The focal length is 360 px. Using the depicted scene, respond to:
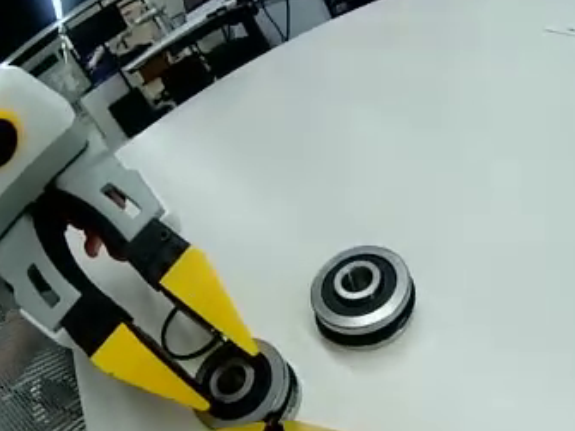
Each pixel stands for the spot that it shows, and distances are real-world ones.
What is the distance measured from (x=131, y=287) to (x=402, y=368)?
19.0 cm

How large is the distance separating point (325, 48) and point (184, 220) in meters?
0.374

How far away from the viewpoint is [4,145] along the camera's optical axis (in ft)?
0.373

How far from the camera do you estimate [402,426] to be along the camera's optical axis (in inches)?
4.19

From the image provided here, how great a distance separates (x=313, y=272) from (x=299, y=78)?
32.3 centimetres

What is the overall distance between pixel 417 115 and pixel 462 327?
180mm

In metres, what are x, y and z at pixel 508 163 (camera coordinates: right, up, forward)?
(0.129, 0.033, 0.182)

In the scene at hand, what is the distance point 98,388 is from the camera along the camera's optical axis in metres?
0.172

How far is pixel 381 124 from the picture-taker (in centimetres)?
26.7

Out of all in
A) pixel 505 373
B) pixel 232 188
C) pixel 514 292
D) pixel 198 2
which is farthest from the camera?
pixel 198 2

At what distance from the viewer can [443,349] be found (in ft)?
0.403

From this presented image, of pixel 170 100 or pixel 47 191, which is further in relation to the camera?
pixel 170 100

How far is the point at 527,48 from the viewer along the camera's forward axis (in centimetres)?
28.9

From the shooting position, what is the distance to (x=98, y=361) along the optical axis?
114mm

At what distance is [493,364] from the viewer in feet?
0.358

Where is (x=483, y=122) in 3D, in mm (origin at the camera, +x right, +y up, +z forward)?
(136, 67, 222)

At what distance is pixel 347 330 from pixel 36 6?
5494mm

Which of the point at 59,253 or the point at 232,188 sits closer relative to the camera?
the point at 59,253

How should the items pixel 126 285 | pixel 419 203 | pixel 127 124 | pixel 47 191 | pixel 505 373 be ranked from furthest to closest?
pixel 127 124
pixel 126 285
pixel 419 203
pixel 47 191
pixel 505 373

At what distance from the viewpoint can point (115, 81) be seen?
11.134 ft

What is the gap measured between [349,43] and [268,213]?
37.1 cm

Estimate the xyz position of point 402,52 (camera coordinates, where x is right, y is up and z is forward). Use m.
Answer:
(0.136, 0.192, 0.382)

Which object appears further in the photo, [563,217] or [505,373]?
[563,217]
